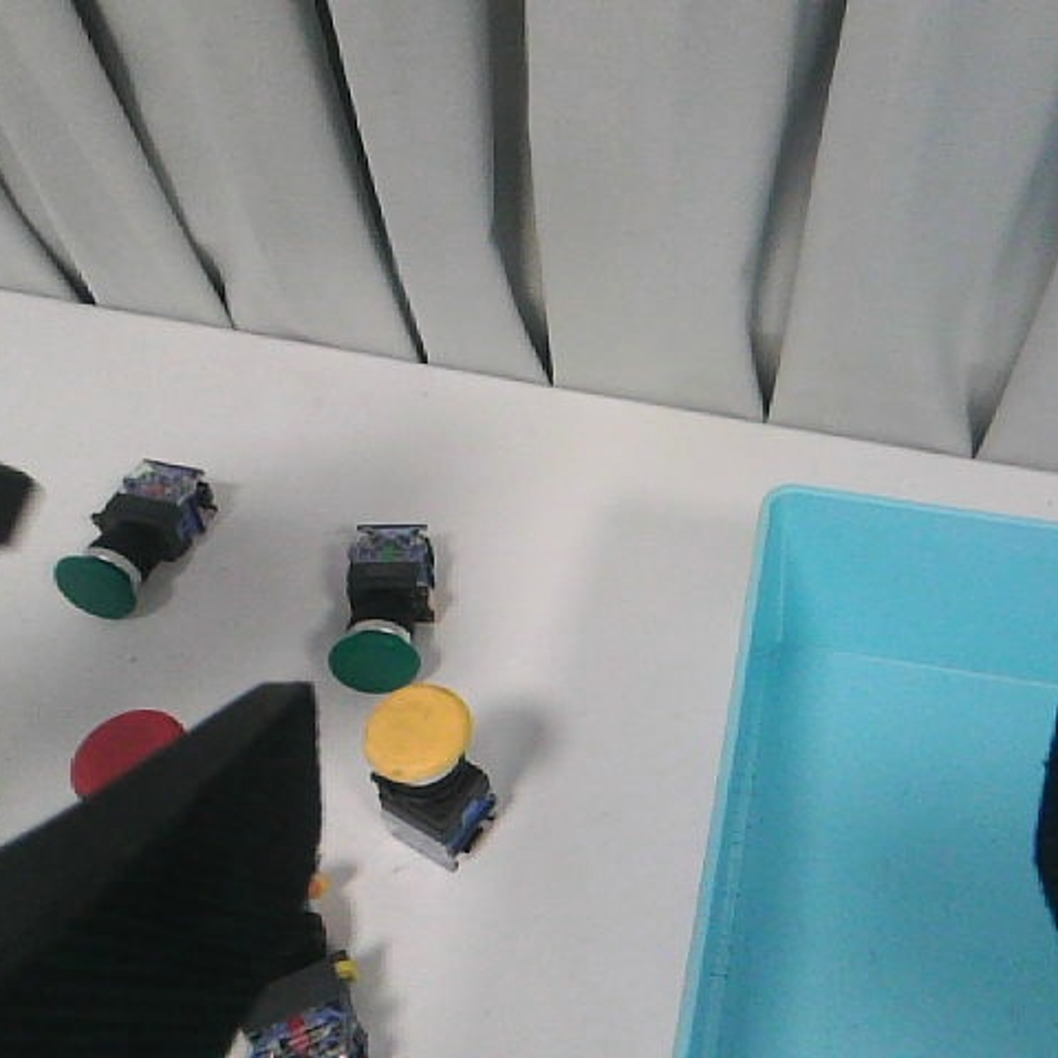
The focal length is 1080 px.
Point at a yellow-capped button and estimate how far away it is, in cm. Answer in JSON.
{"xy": [419, 726], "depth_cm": 39.2}
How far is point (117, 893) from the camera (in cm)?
7.4
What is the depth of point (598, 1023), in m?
0.404
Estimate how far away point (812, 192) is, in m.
0.487
